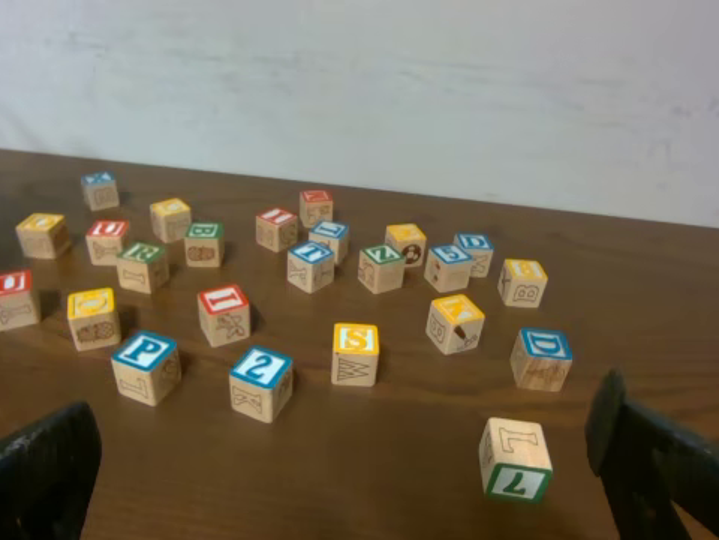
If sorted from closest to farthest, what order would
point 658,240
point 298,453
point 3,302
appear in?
1. point 298,453
2. point 3,302
3. point 658,240

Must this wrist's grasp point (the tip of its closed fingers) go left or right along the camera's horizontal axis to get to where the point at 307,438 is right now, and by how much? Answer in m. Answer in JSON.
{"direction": "left", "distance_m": 0.027}

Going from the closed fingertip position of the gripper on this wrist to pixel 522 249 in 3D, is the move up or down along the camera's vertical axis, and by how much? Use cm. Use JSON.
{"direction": "up", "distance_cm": 5.6}

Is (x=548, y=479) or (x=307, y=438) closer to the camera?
(x=548, y=479)

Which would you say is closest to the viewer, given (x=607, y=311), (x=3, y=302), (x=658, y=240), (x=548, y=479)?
(x=548, y=479)

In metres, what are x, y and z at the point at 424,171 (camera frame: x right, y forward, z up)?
(0.080, 0.603, 0.121)

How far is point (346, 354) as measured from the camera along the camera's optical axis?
0.314 metres

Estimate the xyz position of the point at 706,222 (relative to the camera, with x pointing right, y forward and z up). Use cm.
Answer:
(42.2, 60.4, 5.8)

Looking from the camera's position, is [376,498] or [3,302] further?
[3,302]

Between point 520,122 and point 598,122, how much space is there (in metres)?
0.085

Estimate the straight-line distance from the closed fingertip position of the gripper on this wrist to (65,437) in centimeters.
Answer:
4.9

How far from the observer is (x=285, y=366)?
0.298 m

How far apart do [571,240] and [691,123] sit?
0.187m

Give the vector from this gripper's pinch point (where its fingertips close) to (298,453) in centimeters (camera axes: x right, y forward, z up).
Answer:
(-3.1, 18.8, -7.3)

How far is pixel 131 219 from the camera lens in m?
0.500

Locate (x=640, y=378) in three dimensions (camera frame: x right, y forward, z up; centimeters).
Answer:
(20.6, 36.4, -8.0)

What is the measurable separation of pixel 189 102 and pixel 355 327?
40.5 cm

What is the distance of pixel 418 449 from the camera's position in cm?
29.3

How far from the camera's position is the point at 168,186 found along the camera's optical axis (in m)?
0.577

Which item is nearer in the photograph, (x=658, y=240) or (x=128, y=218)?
(x=128, y=218)

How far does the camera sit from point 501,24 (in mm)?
513

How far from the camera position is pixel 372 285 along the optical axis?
42.3 centimetres

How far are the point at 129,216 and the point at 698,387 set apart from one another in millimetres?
532

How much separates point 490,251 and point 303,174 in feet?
0.916

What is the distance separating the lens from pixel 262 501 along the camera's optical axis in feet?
0.839

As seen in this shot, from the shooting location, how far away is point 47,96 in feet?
1.958

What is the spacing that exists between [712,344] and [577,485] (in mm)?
215
